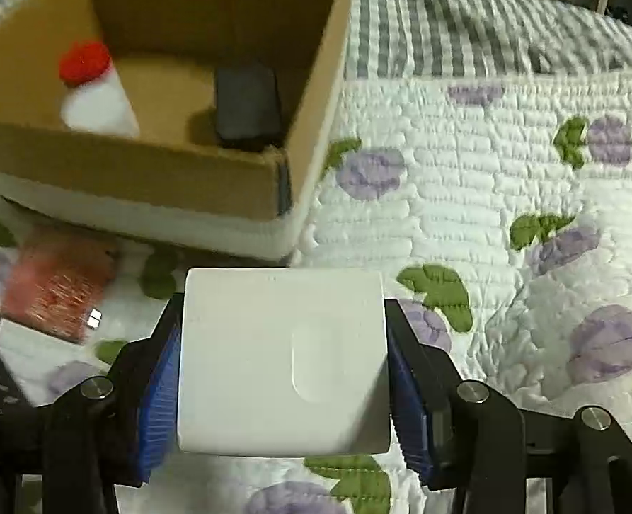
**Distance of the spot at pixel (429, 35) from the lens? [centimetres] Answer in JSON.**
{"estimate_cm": 35.0}

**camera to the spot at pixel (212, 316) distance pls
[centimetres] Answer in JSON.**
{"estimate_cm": 10.3}

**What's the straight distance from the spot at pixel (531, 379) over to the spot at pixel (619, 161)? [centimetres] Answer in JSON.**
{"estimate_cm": 19.7}

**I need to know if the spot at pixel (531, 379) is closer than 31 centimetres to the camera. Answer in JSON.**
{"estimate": true}

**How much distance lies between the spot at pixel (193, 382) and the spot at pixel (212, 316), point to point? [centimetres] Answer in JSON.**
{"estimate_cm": 1.7}

